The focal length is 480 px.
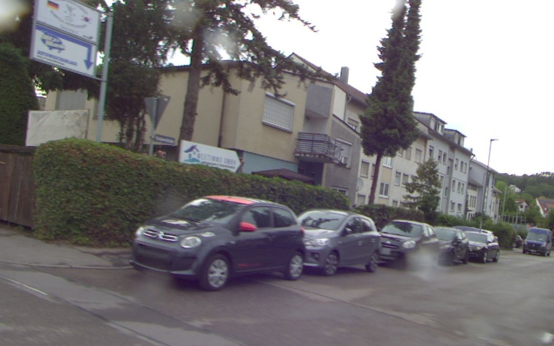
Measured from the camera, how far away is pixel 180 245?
7.27 m

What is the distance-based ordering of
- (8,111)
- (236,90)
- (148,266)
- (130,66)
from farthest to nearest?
(236,90), (8,111), (130,66), (148,266)

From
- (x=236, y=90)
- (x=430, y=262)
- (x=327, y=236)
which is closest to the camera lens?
(x=327, y=236)

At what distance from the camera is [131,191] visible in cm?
990

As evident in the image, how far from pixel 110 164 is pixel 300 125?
1448 cm

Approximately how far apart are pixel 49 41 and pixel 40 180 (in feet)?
8.50

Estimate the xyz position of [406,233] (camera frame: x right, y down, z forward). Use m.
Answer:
(4.61, 2.07, 16.47)

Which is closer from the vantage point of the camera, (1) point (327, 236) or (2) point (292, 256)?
(2) point (292, 256)

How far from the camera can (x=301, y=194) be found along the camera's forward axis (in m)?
14.5

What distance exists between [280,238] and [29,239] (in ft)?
15.6

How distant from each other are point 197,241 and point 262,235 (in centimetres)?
139

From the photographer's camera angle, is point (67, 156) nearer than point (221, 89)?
Yes

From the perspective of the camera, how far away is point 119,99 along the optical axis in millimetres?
12063

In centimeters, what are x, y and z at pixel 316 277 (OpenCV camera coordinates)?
(84, 211, 984)

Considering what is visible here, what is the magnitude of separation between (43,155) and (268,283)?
509 cm

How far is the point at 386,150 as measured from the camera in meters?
21.5

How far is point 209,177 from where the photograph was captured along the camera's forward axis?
37.2 feet

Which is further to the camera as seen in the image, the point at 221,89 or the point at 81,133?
the point at 221,89

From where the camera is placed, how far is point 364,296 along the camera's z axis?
8.45 m

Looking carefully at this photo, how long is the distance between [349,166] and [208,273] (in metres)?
21.4

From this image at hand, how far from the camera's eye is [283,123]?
22245 mm

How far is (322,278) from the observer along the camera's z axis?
9825 millimetres

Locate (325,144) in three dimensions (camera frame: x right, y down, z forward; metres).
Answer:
(2.33, -1.30, 22.47)
